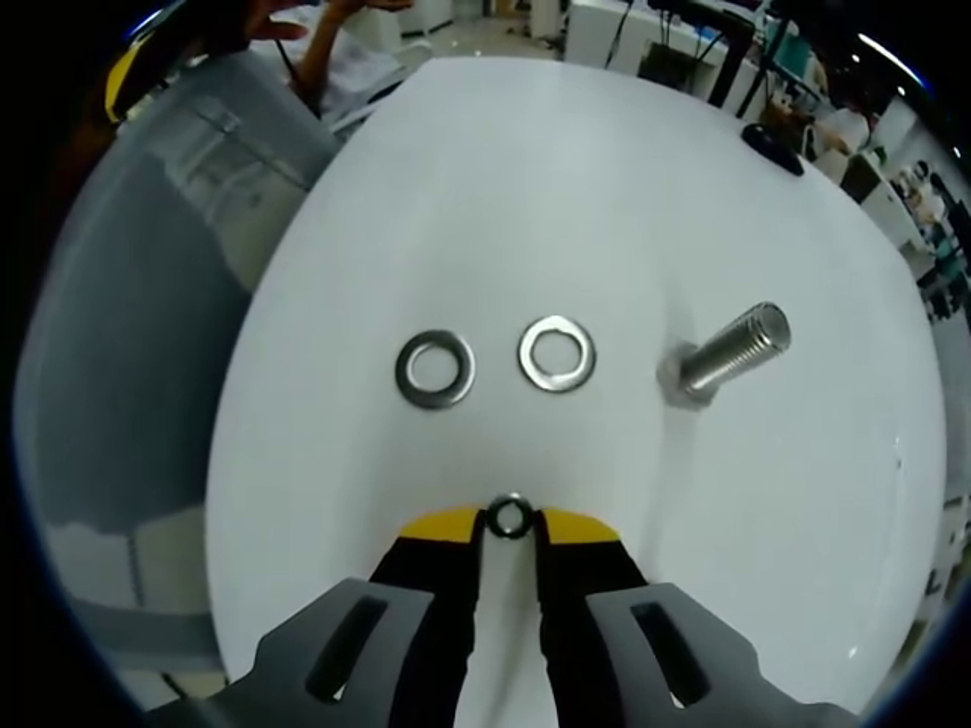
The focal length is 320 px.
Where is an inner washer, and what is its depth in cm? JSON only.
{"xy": [554, 325], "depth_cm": 14.6}
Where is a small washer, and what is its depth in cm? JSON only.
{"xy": [422, 398], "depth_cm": 13.6}
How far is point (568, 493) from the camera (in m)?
0.12
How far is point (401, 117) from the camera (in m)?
0.21
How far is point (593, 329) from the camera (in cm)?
14.7
